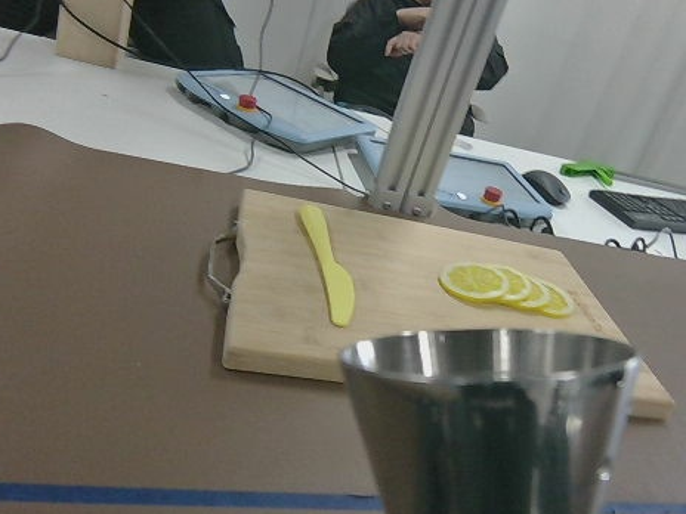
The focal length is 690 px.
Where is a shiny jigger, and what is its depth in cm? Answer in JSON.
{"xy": [493, 427], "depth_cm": 11.0}
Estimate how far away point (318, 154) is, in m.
1.10
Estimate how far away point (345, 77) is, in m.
2.12
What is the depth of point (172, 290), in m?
0.48
